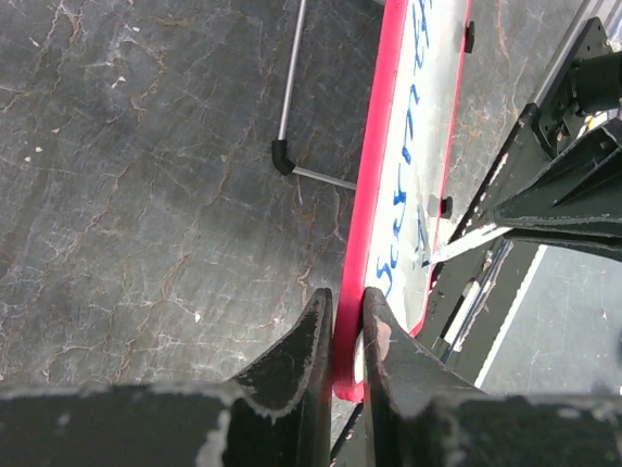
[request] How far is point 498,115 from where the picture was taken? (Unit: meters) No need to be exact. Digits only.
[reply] 0.47
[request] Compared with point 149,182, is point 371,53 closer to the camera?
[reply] No.
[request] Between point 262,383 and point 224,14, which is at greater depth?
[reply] point 224,14
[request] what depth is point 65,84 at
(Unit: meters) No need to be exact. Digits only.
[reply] 0.27
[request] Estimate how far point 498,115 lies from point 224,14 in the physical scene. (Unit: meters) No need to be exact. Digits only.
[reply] 0.30
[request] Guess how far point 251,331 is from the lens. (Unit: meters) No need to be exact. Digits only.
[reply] 0.33
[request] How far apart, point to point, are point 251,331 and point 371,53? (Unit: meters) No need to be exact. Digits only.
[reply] 0.24
